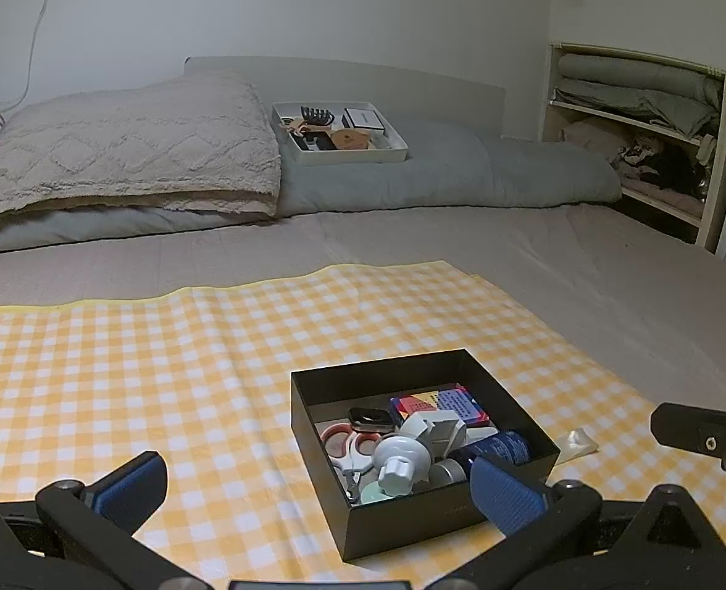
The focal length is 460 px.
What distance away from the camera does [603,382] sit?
1.912ft

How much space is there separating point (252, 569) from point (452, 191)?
1.17m

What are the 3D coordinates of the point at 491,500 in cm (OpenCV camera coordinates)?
(3.8, 5.7, 11.9)

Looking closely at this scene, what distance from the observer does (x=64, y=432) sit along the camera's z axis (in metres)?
0.39

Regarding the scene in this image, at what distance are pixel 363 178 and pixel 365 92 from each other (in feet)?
1.38

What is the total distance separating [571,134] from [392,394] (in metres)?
1.71

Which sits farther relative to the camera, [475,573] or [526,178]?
[526,178]

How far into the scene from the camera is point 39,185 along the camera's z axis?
29.80 inches

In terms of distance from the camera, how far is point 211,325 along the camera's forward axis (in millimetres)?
621

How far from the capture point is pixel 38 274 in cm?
70.5

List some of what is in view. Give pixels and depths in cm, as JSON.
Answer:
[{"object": "black box", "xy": [418, 521], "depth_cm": 32.3}]

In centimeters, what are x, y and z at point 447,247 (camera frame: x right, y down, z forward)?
(18.9, -10.7, 101.9)

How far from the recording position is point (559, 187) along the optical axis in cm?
143.1

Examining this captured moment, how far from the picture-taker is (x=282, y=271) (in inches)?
32.30

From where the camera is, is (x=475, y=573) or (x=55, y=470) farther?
(x=55, y=470)

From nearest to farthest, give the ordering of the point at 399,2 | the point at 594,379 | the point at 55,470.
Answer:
the point at 55,470, the point at 594,379, the point at 399,2

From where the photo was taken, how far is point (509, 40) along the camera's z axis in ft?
5.05

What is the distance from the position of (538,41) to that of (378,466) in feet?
6.05
